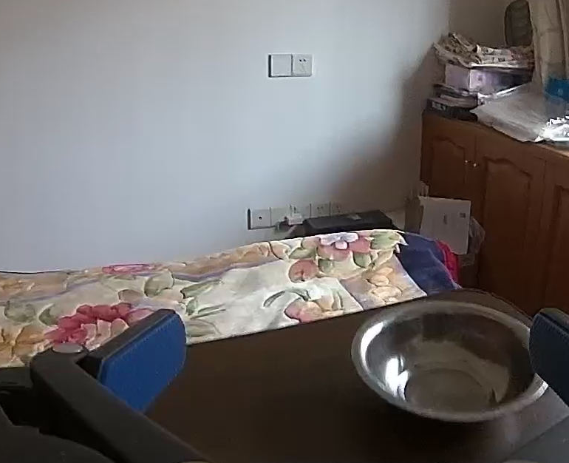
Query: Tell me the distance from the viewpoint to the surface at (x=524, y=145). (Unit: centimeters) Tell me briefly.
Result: Around 162 centimetres.
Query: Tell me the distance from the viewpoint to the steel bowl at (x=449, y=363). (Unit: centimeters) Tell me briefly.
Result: Around 37 centimetres.
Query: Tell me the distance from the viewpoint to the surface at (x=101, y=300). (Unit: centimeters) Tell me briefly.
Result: Around 118 centimetres.
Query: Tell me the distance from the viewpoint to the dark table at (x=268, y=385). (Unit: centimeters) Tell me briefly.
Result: Around 38 centimetres.
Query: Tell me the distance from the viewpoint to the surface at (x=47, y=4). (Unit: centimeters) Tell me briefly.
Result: Around 168 centimetres.
